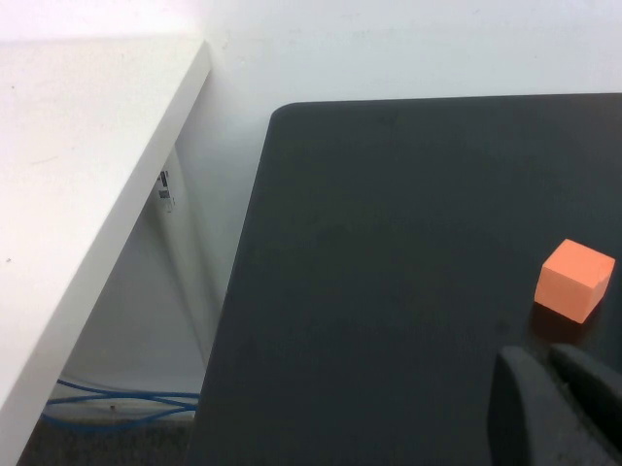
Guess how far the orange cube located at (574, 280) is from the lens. Around 37 cm
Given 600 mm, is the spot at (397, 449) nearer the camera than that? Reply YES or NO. YES
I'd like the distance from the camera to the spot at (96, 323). Around 87 cm
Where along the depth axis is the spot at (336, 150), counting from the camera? Around 55 cm
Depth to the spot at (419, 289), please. Around 41 cm
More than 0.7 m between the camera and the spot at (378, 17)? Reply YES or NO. NO
